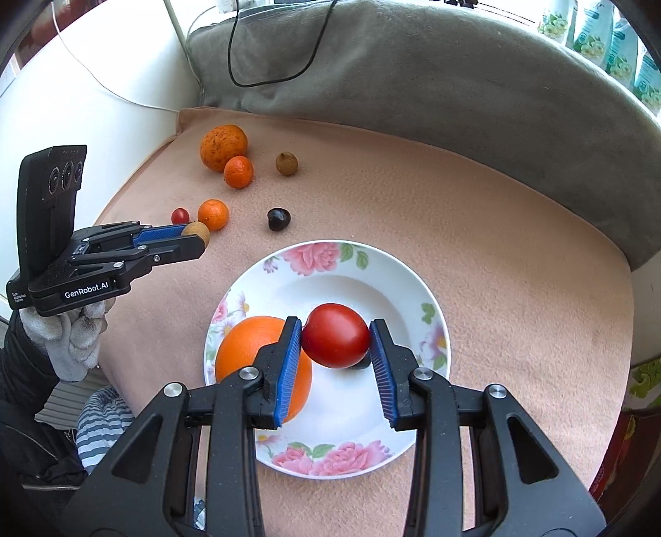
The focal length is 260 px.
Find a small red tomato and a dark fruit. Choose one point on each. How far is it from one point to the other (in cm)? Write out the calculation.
Small red tomato: at (336, 334), depth ~ 11.1 cm
Dark fruit: at (279, 217), depth ~ 24.8 cm
Difference across the image ~ 9.4 cm
Depth difference = 24.8 - 11.1 = 13.7 cm
Distance = sqrt(difference across the image**2 + depth difference**2) = sqrt(9.4**2 + 13.7**2) = 16.6 cm
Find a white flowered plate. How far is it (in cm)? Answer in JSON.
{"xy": [341, 435], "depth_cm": 14.5}
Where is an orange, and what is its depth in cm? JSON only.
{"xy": [223, 142], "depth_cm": 29.4}
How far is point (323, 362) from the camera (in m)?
0.114
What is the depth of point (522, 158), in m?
0.204
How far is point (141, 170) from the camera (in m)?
0.385
